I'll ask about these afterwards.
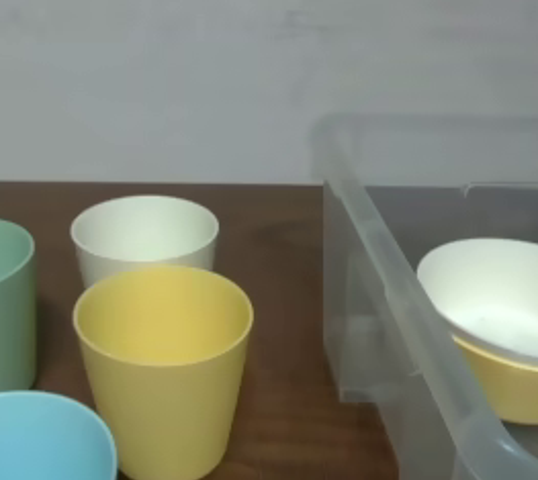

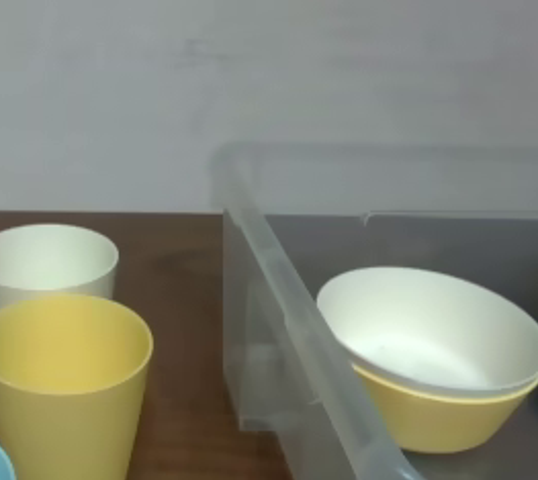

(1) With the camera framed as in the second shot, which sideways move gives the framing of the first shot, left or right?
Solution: left
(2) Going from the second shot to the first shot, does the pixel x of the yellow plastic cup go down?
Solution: no
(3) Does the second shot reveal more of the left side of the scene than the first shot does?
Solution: no
